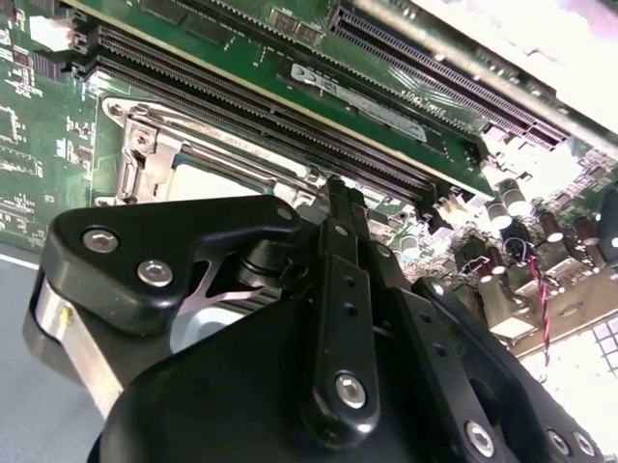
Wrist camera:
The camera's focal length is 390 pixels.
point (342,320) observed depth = 7.7 cm
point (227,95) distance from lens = 13.3 cm
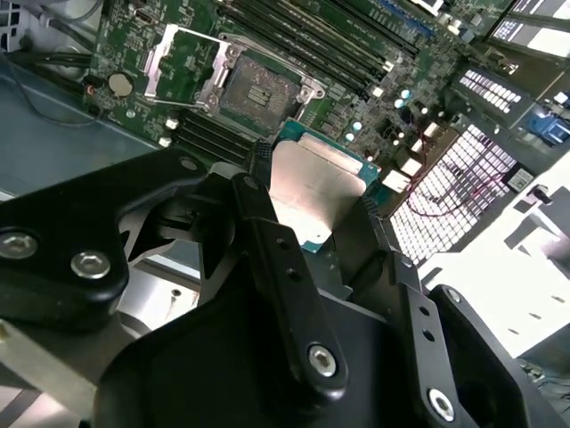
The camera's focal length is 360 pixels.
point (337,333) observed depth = 7.8 cm
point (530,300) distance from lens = 48.7 cm
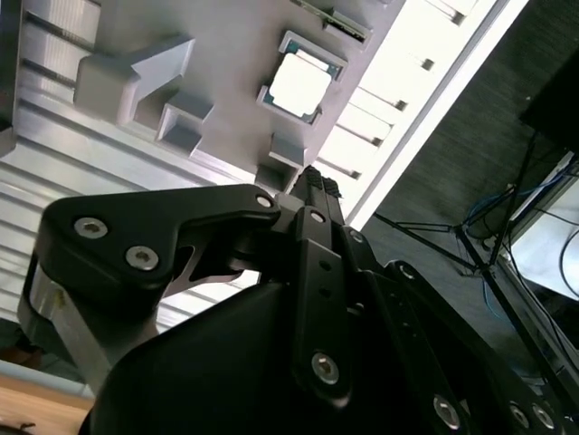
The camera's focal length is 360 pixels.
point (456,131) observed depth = 119.3 cm
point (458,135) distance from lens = 120.1 cm
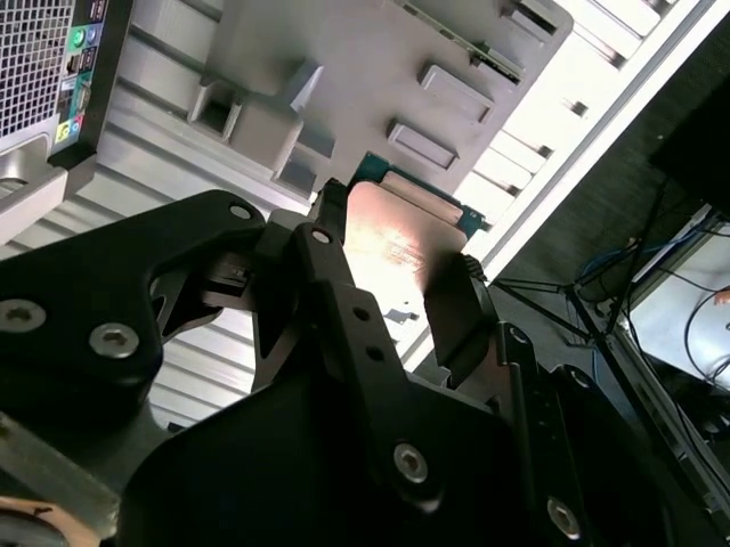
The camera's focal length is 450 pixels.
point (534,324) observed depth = 152.8 cm
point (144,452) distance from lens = 6.1 cm
